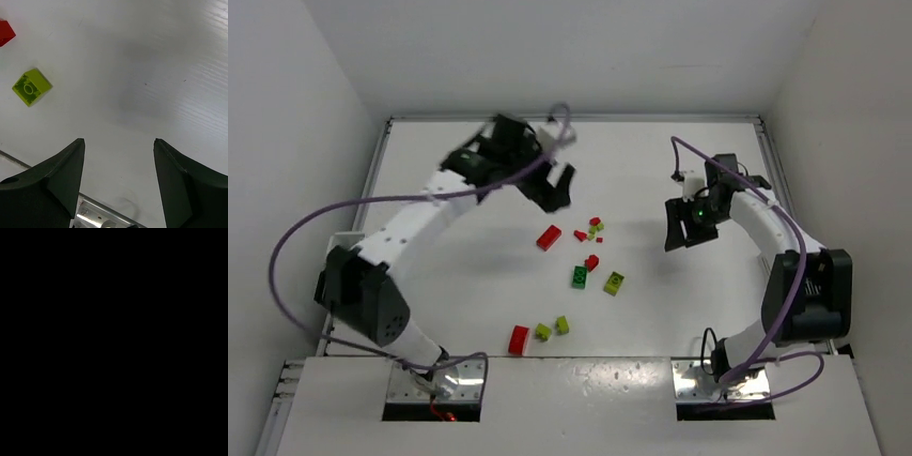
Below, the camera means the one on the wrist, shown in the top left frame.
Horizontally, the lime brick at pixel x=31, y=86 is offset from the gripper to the left.
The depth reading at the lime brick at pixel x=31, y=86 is 24.1 cm.
